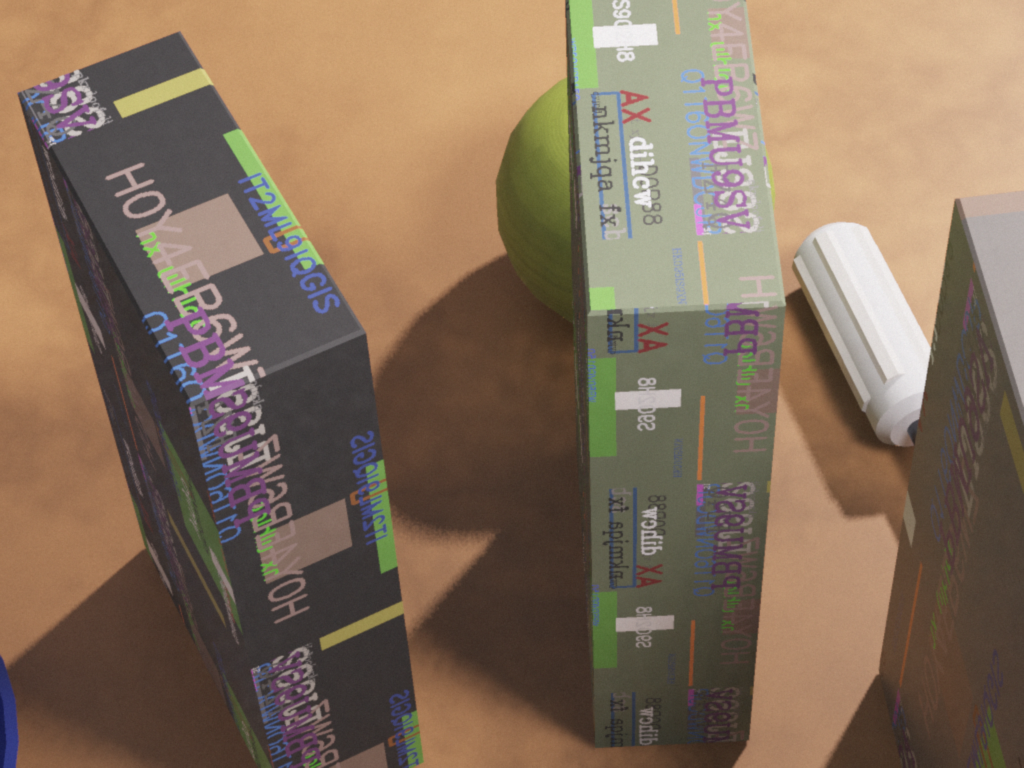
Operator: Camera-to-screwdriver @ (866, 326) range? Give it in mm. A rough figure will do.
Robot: 682mm.
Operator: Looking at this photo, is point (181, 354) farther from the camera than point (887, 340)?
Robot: No.
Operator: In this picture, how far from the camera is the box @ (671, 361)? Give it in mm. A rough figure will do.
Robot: 505mm.
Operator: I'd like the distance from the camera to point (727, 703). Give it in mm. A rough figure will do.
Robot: 618mm.
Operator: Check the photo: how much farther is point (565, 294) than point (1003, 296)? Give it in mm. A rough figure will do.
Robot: 199mm.
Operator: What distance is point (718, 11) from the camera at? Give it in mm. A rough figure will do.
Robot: 540mm.
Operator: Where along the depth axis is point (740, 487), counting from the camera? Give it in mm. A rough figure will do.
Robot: 542mm.
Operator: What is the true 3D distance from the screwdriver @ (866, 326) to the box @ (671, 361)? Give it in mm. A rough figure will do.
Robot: 189mm.
